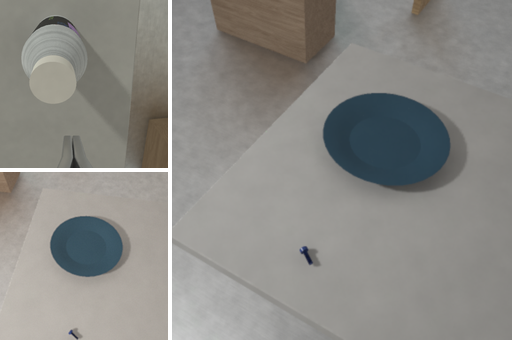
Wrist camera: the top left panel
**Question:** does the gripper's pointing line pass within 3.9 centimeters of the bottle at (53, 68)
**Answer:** No.

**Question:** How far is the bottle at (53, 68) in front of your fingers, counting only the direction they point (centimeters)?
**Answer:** 1.0 centimeters.

